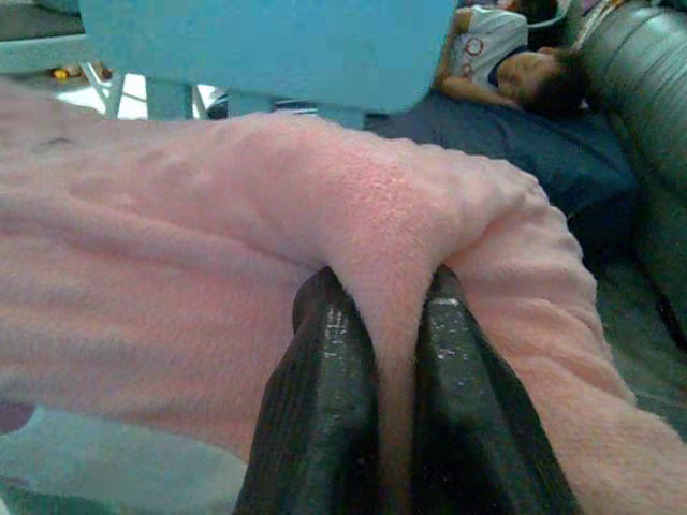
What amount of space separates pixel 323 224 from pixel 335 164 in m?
0.016

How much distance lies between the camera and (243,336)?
0.097 m

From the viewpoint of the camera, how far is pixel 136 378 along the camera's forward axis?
90mm

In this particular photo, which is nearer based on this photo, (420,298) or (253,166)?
(420,298)

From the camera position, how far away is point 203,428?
8.6 cm

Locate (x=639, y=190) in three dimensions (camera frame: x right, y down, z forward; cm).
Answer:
(54.8, -11.9, 79.5)

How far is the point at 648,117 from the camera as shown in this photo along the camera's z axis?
807 mm

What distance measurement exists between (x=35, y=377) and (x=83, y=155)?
0.101m

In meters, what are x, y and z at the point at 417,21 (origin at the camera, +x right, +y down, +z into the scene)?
(0.058, -0.182, 0.336)

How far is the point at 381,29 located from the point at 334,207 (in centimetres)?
31.5

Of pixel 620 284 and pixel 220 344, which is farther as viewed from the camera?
pixel 620 284

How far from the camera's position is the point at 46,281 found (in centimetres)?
10.1

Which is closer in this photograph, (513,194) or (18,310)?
(18,310)

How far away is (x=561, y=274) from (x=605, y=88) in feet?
3.593

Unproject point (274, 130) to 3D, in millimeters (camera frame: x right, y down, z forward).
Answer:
(-18, -33, 116)

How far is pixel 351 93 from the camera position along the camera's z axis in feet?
1.232

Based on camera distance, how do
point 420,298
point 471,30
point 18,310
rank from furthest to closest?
point 471,30 > point 18,310 > point 420,298

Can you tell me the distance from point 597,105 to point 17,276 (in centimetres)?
117.4

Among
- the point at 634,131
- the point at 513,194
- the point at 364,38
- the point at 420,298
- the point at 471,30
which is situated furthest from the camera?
the point at 471,30

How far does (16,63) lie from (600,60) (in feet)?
3.931

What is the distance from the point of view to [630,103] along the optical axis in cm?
87.7

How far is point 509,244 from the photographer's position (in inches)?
4.98

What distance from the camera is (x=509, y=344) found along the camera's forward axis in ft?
0.335
